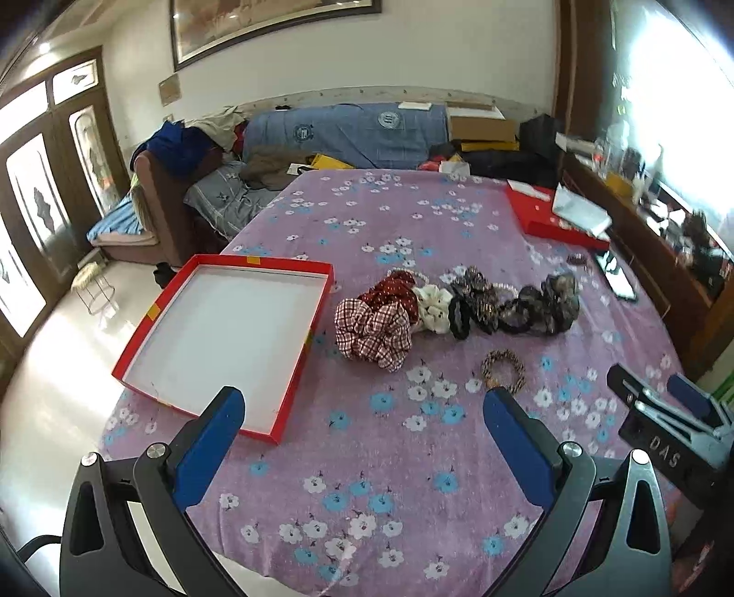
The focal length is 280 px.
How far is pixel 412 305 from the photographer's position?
0.330 meters

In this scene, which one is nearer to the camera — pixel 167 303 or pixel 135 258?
pixel 167 303

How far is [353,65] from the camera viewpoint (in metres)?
1.408

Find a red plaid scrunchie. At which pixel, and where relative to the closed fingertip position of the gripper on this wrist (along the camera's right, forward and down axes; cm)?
[374,329], offset (1.0, 16.0, -1.2)

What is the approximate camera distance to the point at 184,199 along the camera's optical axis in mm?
1478

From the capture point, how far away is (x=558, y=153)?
1088mm

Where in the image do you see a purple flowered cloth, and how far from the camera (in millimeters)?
(390, 216), 565 millimeters

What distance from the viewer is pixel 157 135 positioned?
1.159 metres

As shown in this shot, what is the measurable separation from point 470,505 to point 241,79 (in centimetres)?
265.7

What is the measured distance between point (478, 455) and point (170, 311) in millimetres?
466

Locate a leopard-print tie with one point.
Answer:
(503, 368)

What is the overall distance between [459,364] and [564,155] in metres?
1.411

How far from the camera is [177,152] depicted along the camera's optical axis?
49.81 inches

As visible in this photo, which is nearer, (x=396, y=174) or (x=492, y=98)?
(x=396, y=174)

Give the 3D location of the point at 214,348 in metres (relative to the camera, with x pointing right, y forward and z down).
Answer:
(-0.198, 0.329, 0.055)

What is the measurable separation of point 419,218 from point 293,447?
0.480 metres

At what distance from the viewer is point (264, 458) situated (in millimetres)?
243

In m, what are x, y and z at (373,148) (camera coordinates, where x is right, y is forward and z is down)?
(0.048, 1.535, -0.970)

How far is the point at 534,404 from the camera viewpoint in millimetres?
271

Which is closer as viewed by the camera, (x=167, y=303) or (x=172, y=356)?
(x=172, y=356)
